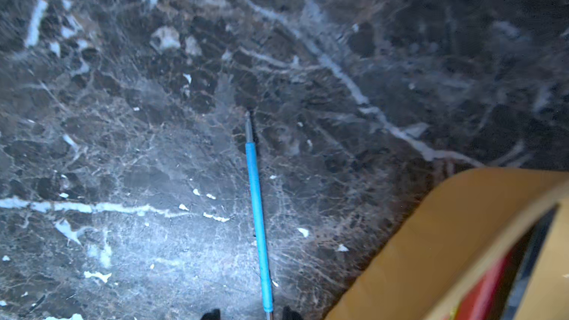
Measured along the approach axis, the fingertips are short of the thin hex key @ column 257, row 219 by 3 inches.
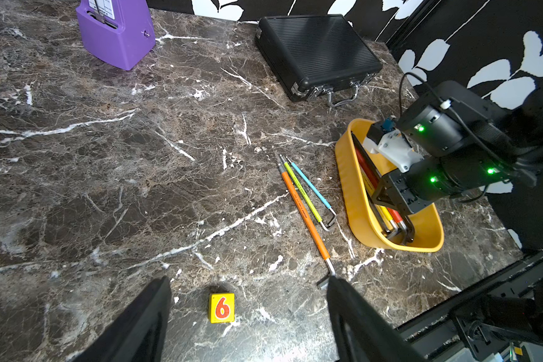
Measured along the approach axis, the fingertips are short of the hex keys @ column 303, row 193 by 11 inches.
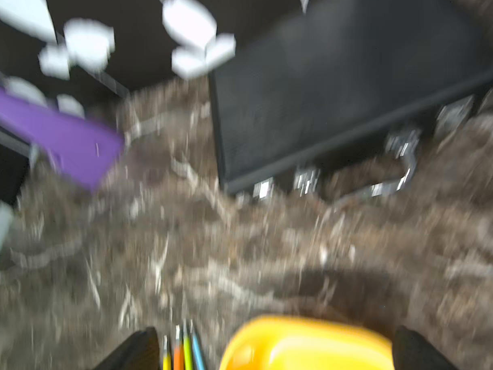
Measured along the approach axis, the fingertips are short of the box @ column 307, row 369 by 4 inches.
